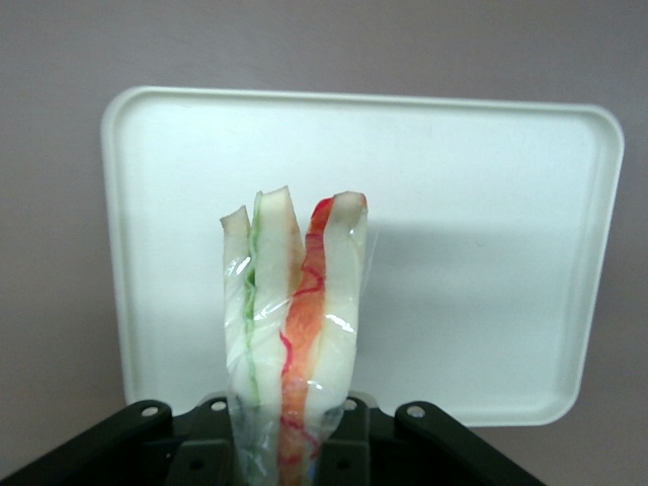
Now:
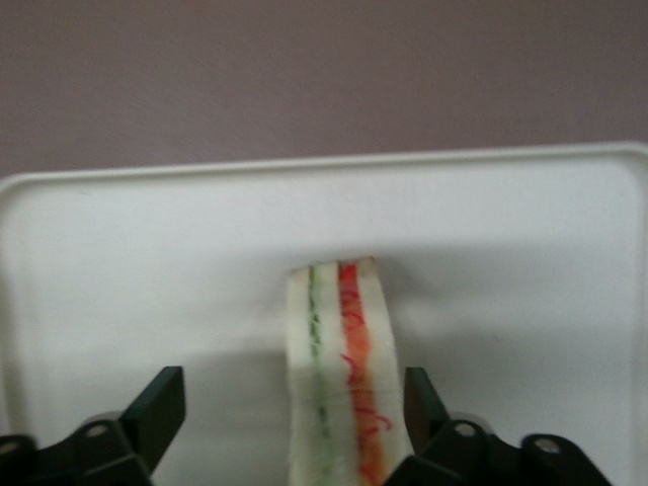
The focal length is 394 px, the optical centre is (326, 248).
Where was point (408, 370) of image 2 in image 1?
on the gripper
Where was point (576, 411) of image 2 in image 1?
[527, 301]
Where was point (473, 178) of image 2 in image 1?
[475, 122]
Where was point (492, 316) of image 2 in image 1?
[476, 227]
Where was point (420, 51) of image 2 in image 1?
[448, 19]
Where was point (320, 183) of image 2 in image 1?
[362, 115]
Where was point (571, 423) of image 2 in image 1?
[522, 310]
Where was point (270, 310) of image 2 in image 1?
hidden
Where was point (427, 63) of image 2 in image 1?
[452, 29]
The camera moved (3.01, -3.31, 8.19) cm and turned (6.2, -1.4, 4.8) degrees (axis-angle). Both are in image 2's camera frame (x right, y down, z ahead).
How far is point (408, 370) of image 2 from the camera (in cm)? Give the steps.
In image 1: it moves with the camera, so can't triangulate
Depth by eye ≈ 14.3 cm
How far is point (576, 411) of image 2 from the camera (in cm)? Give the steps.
In image 1: (527, 301)
Lens distortion: small
Corrected for the turn = (527, 301) rotated by (-6.2, 1.4, -4.8) degrees = (549, 328)
Parallax in y = 328 − 411 = -83 px
Pixels from centre = 328 − 248 = 80 px
Depth = (focal length × move down − pixels from centre × move ahead) / parallax = (394 × (-3.31) − 80 × 8.19) / (-83) = (-1304.14 − 655.2) / (-83) = -1959.34 / (-83) = 23.6 cm
